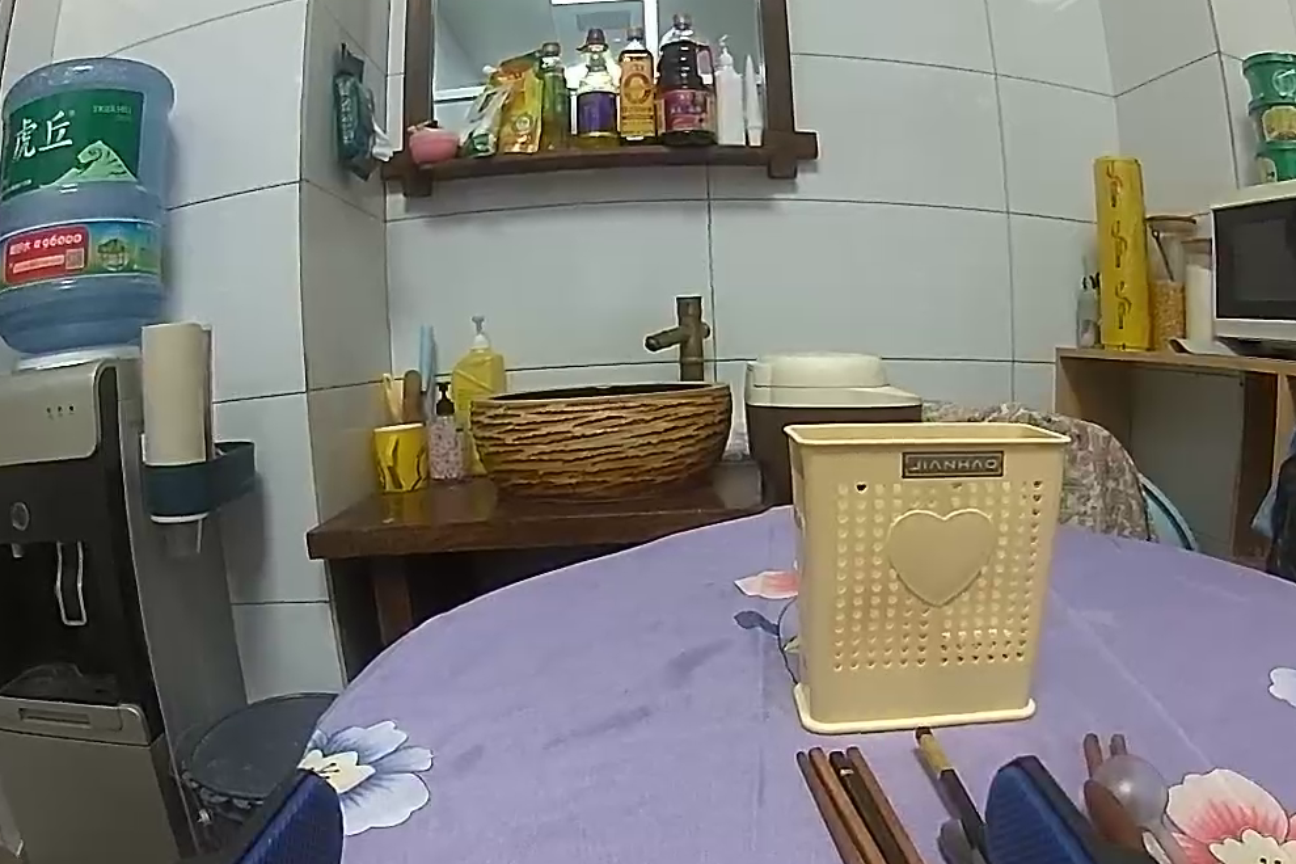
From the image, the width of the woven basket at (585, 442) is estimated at 0.145 metres.
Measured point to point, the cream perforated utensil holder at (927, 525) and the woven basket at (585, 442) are 0.685 metres apart.
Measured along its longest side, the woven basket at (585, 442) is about 0.341 metres.
